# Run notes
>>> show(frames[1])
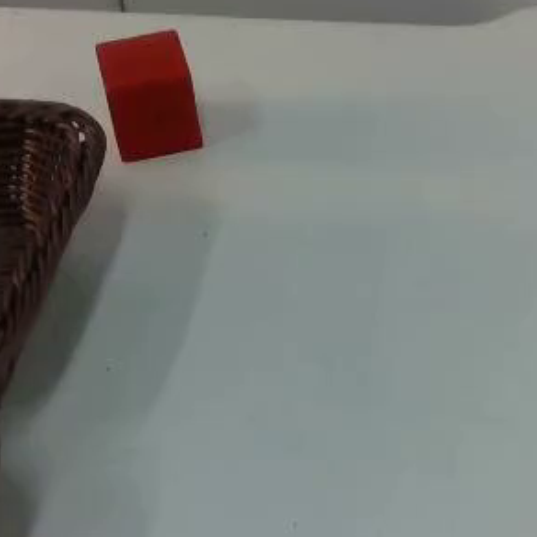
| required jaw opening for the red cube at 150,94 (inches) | 1.9 |
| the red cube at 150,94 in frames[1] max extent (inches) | 2.7 |
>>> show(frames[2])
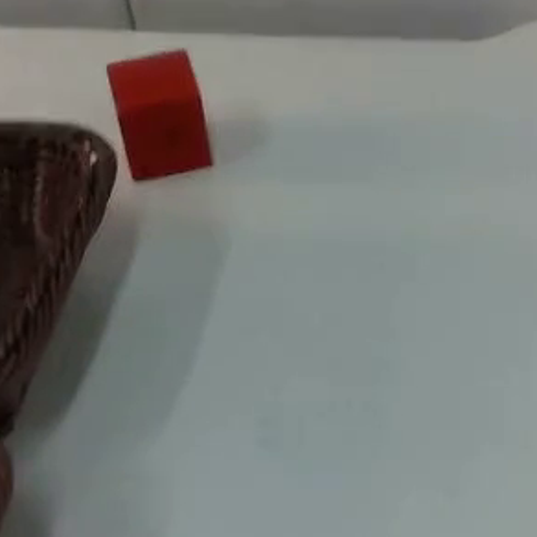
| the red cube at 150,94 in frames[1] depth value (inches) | 24.6 |
